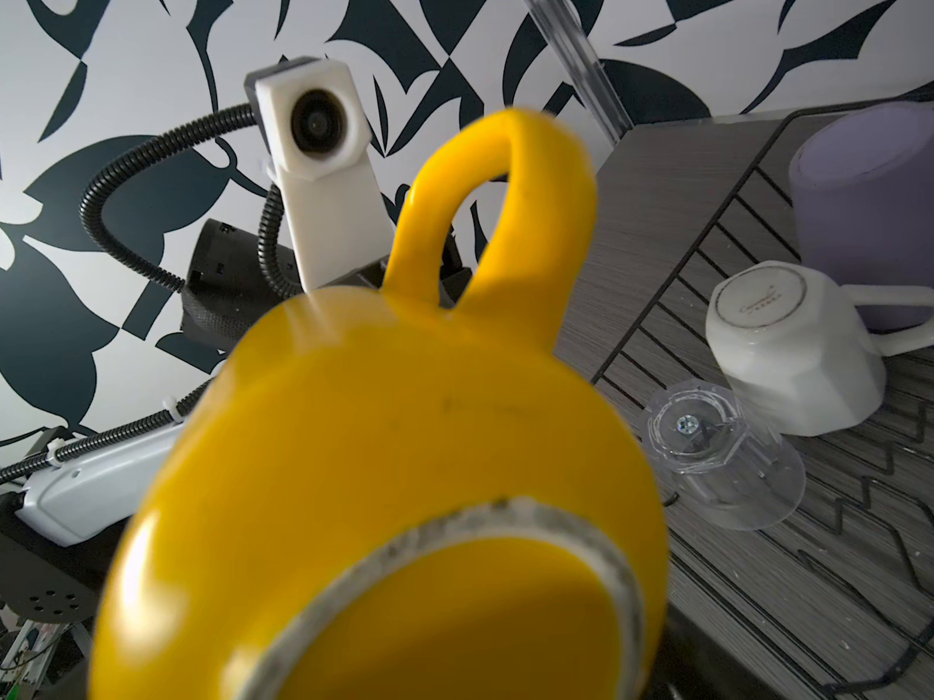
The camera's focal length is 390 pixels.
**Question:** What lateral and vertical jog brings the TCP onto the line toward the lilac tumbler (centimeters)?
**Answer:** 25.8 centimetres right; 5.4 centimetres up.

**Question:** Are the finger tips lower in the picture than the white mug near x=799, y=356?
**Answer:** Yes.

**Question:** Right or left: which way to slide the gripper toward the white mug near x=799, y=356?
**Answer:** Right.

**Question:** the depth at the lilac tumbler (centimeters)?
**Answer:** 23.3 centimetres.

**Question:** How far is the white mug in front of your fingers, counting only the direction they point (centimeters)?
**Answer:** 14.5 centimetres.

